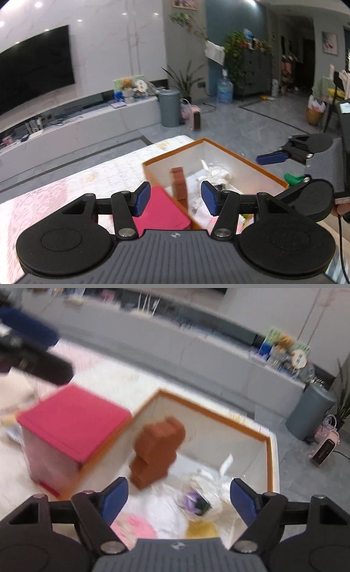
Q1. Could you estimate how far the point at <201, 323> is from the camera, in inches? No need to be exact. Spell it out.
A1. seventy inches

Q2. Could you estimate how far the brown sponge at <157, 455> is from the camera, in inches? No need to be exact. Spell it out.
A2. twelve inches

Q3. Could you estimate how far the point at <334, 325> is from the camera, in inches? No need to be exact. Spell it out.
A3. fifty-three inches

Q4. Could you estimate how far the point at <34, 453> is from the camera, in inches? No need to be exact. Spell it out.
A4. ten inches

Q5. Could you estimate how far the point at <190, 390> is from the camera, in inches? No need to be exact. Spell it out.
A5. sixty-two inches

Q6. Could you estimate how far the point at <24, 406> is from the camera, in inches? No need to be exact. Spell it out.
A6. sixteen inches

